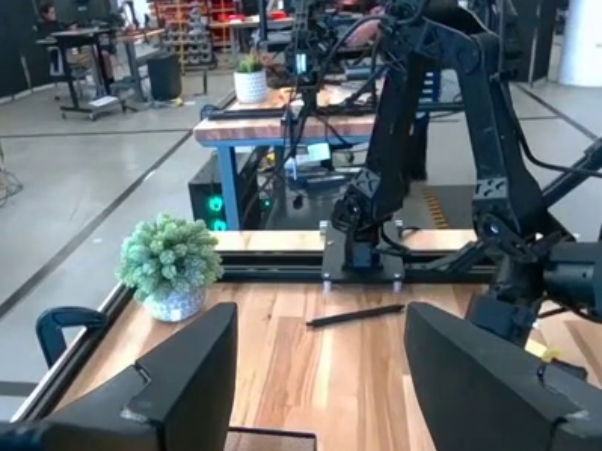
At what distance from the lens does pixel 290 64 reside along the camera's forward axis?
168.5cm

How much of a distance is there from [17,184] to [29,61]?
7.725ft

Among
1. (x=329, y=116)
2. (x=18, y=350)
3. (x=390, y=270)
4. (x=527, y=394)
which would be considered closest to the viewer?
(x=527, y=394)

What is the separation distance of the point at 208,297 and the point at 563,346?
1.649ft

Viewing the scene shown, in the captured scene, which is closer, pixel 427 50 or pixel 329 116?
pixel 427 50

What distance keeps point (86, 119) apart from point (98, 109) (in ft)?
0.667

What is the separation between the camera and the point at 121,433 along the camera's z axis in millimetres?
46

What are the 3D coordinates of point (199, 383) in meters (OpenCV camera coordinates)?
(-0.015, 0.023, 0.071)

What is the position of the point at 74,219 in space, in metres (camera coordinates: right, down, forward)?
(-1.520, -0.040, 3.230)

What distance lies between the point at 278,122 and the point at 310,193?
1.083 m

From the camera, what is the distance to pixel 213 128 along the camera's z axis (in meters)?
1.801

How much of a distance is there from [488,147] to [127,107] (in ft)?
19.205

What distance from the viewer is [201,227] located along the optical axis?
0.717 metres

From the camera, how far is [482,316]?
546mm

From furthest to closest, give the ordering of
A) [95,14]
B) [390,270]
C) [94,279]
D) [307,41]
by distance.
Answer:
[95,14] → [94,279] → [307,41] → [390,270]

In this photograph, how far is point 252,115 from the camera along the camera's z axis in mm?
1918

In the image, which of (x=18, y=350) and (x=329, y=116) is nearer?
(x=329, y=116)

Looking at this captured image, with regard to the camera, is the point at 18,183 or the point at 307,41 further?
the point at 18,183

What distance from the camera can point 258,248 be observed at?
88.4 centimetres

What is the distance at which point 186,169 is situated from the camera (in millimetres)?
3994

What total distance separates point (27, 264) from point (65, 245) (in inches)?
9.86

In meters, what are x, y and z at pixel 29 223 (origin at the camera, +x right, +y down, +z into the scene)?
(-1.816, -0.010, 3.199)

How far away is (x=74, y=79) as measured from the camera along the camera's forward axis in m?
5.753
